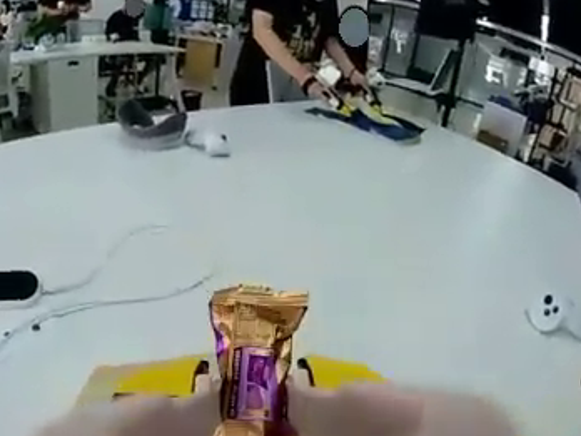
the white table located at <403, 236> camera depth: 58.6 centimeters
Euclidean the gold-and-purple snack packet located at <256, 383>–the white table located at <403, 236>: 52.1 centimeters
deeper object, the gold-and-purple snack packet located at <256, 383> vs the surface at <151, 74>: The surface at <151, 74>
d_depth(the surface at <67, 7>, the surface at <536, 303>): 213.5 centimeters
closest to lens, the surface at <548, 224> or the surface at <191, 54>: The surface at <548, 224>
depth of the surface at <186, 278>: 40.1 centimeters
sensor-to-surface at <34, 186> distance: 48.8 centimeters
